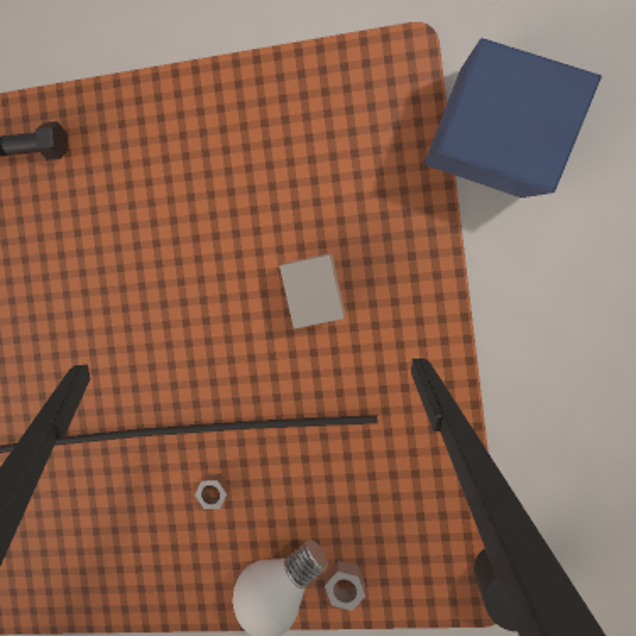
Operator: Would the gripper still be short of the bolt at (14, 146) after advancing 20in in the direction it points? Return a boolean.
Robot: False
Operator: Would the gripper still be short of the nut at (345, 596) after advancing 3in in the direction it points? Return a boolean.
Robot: True
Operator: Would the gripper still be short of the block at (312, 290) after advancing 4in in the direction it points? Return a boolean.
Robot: True
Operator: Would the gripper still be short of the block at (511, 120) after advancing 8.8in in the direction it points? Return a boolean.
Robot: False
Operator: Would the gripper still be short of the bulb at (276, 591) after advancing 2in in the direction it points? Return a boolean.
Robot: True
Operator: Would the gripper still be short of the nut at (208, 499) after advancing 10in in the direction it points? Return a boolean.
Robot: False
